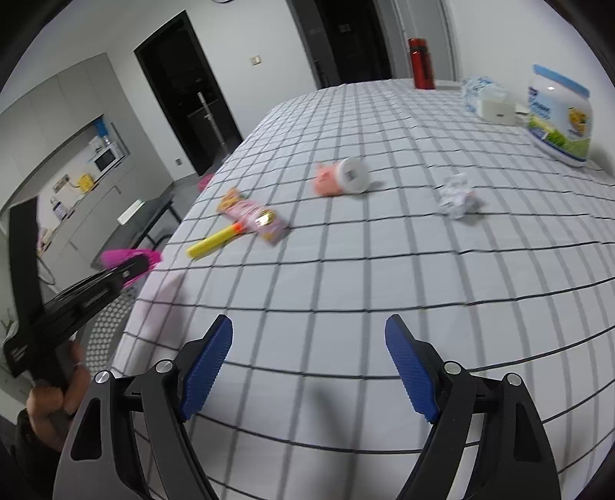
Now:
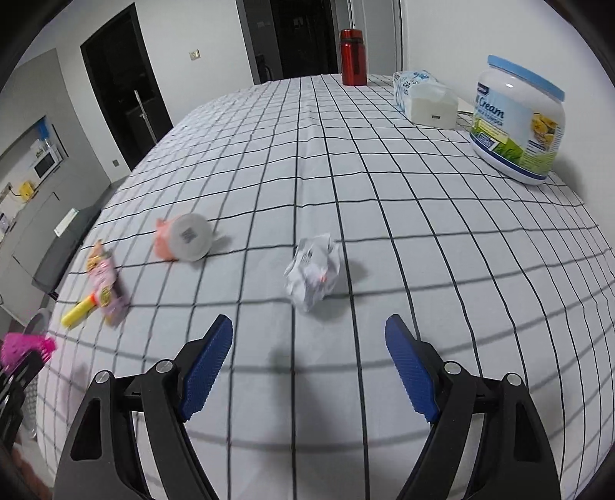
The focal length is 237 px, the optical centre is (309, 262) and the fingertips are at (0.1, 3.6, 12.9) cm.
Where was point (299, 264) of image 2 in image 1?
[449, 188]
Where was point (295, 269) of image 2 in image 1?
[449, 190]
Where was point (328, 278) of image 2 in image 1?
[471, 195]
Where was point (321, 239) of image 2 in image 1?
[459, 177]
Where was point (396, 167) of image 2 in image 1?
[483, 149]
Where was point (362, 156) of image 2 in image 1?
[457, 140]
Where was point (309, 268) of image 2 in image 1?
[460, 189]
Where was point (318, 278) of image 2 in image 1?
[467, 193]
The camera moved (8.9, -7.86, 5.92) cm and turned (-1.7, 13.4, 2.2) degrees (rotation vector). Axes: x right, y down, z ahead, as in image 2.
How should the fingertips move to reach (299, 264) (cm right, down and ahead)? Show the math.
In image 1: (449, 188)
Lens distortion: too large to triangulate
Depth by eye ≈ 14.2 cm
Right of the camera = (x - centre x) · depth / focal length = (299 - 309) · 14.2 / 237 = -0.6 cm
Down from the camera = (y - centre y) · depth / focal length = (264 - 262) · 14.2 / 237 = 0.1 cm
Offset = (right, down, depth) - fingertips = (-0.6, 0.1, 14.2) - (0.1, 3.6, 12.9) = (-0.7, -3.5, 1.3) cm
Is that point where the fingertips would close? no
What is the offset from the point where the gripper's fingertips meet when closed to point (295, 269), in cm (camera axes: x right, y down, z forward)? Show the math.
In image 1: (449, 190)
Lens distortion: too large to triangulate
Depth by eye ≈ 14.1 cm
Right of the camera = (x - centre x) · depth / focal length = (295 - 309) · 14.1 / 237 = -0.8 cm
Down from the camera = (y - centre y) · depth / focal length = (269 - 262) · 14.1 / 237 = 0.4 cm
Offset = (right, down, depth) - fingertips = (-0.8, 0.4, 14.1) - (0.1, 3.6, 12.9) = (-0.9, -3.2, 1.2) cm
Is that point where the fingertips would close? no
